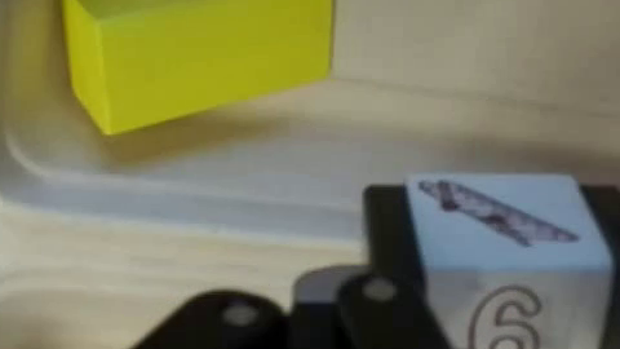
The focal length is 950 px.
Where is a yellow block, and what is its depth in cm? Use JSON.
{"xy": [186, 43], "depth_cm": 21.7}
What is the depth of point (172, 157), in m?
0.239
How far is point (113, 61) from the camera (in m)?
0.208
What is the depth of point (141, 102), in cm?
21.8
